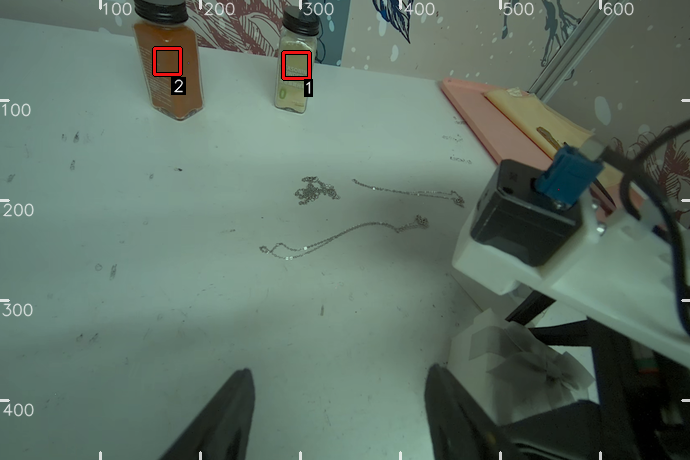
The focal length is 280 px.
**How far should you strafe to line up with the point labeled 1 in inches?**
Left 2.0 inches

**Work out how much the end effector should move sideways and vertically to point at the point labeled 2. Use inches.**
Left 6.6 inches, up 3.8 inches

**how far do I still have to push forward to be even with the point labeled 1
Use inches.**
Roughly 12.7 inches

